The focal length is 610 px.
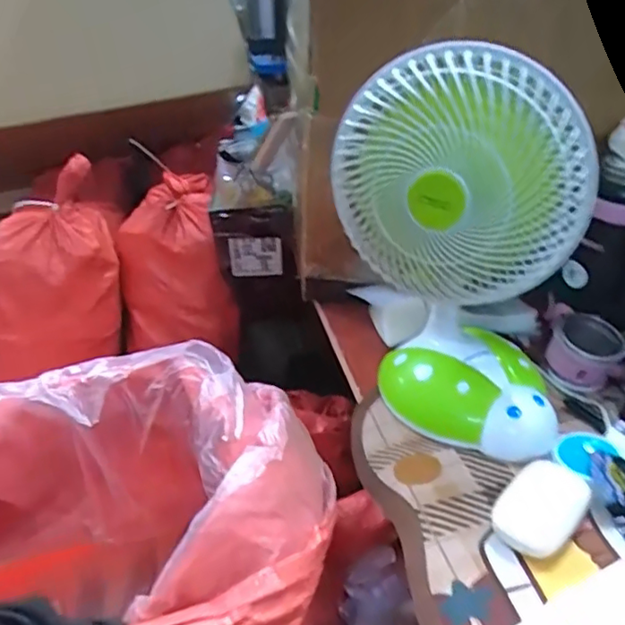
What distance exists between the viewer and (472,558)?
0.473 metres

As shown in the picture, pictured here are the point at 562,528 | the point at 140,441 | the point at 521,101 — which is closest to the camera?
the point at 521,101

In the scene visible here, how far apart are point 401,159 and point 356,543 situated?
388 millimetres

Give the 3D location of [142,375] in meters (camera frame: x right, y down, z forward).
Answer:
(-0.151, 0.056, 0.540)

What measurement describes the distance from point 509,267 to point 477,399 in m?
0.157

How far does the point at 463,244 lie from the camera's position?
0.486m

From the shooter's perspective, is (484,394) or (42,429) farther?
(484,394)

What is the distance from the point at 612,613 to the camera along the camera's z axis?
0.418 metres

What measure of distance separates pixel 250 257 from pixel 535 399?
447mm

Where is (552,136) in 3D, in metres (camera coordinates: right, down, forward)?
(0.172, -0.126, 0.434)

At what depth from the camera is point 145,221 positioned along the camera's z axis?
38.54 inches

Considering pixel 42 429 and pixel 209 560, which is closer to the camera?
pixel 209 560

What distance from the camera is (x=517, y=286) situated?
0.527 meters

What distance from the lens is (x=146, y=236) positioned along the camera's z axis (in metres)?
0.943

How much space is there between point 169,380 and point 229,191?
35.3 cm

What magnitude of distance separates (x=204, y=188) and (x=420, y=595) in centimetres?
76.7

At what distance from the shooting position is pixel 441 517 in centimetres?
51.2

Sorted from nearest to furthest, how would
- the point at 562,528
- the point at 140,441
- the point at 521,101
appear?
the point at 521,101 → the point at 562,528 → the point at 140,441

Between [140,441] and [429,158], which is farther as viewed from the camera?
[140,441]

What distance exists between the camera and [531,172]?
44.4cm

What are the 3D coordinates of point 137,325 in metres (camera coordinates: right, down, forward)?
(-0.293, 0.022, 1.014)

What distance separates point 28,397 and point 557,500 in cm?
46.0

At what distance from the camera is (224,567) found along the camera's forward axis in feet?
1.465
